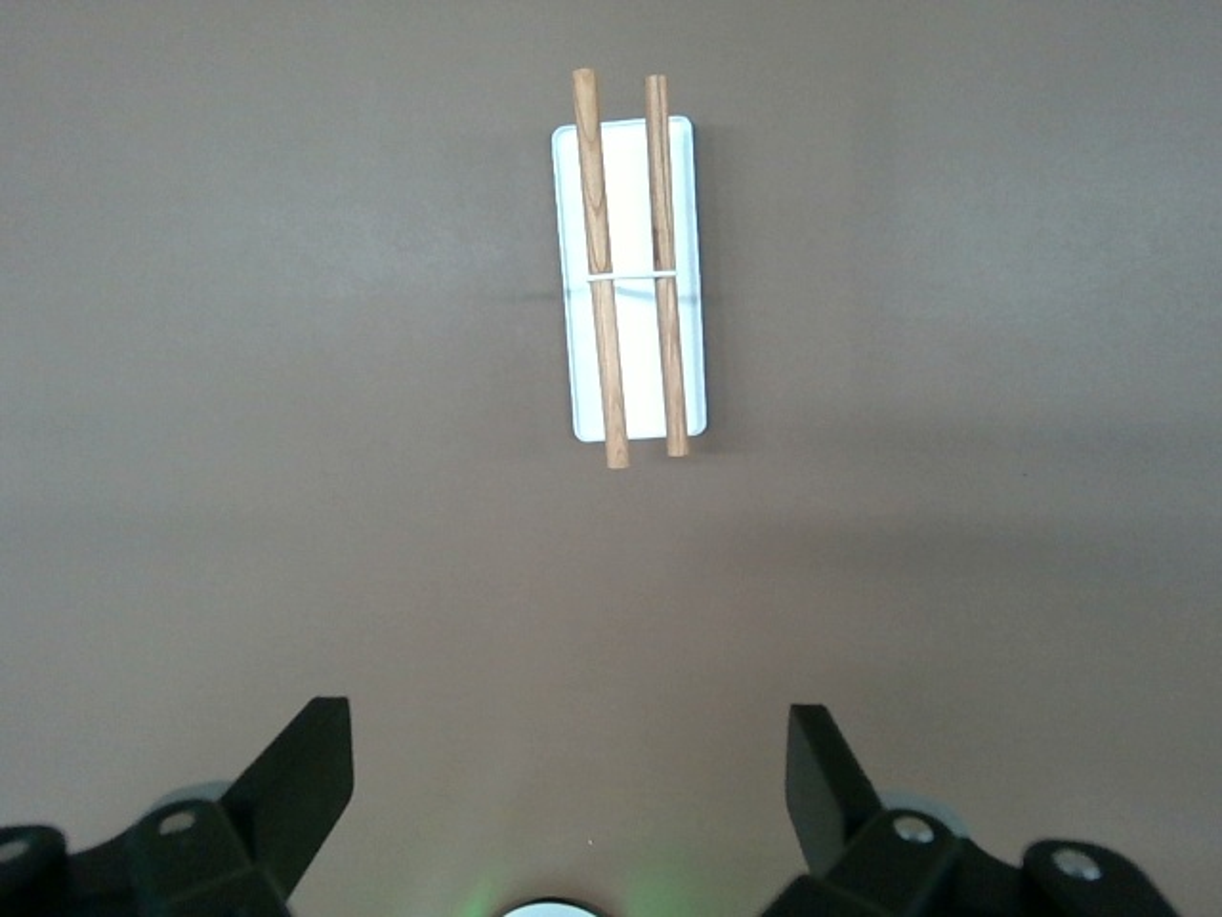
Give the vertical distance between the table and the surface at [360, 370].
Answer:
0.0 centimetres
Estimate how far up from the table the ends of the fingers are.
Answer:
44.7 centimetres
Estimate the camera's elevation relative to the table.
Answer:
59.6 centimetres
